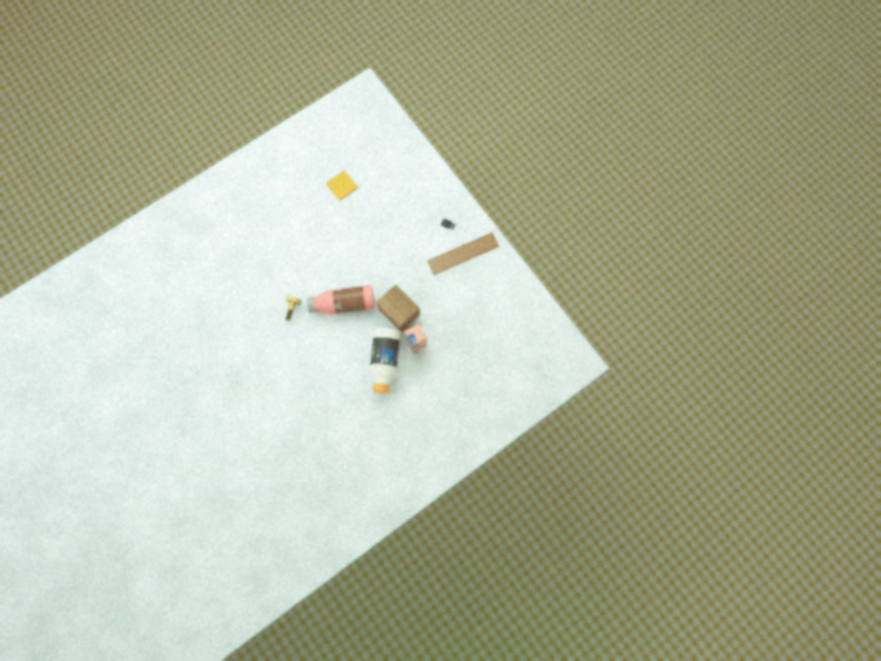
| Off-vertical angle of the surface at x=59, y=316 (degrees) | 90 |
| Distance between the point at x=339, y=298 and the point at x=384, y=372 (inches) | 6 |
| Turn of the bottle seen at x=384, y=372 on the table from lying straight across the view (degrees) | 85 |
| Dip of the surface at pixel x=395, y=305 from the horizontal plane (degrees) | 0 |
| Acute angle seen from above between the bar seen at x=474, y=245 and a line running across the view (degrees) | 25 |
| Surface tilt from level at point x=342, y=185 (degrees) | 0 |
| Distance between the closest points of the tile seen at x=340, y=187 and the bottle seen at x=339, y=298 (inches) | 7 |
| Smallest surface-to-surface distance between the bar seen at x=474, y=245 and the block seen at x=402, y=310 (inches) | 3 |
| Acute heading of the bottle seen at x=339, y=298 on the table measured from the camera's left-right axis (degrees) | 8 |
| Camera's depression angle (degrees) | 77 |
